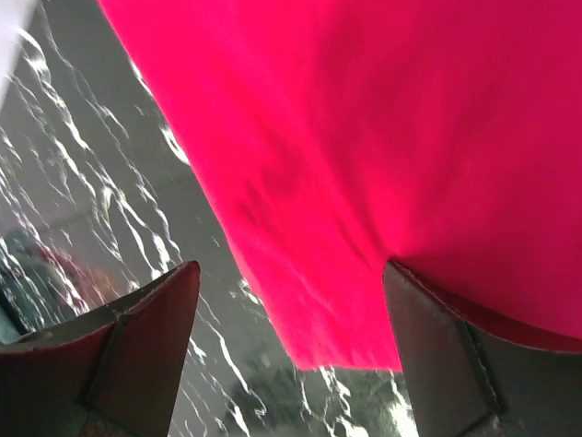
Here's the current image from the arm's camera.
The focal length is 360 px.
[request] between the spot at (76, 328) and the spot at (323, 38) which is further from camera
[reply] The spot at (323, 38)
[request] Find the distance between the spot at (322, 115) and the camera. Report lengths in cm.
[reply] 13.5cm
[request] Report the depth difference of the spot at (362, 362) with respect to the spot at (445, 340). Report lengths in cm.
[reply] 9.1cm
[request] Of the two, the spot at (151, 189) and the spot at (434, 74), which is closest to the camera?
[reply] The spot at (434, 74)
[request] Measure the straight-line distance from the spot at (151, 189) to the spot at (362, 362). Report lengths in cm.
[reply] 17.4cm
